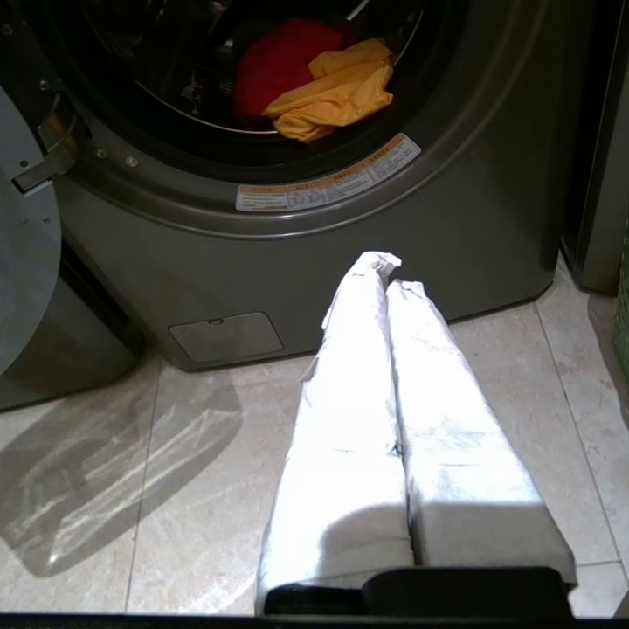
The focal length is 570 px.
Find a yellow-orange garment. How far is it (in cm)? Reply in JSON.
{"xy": [325, 106], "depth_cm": 71.4}
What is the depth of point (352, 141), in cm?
71.2
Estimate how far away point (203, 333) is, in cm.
90.7
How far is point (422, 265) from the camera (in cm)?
82.7
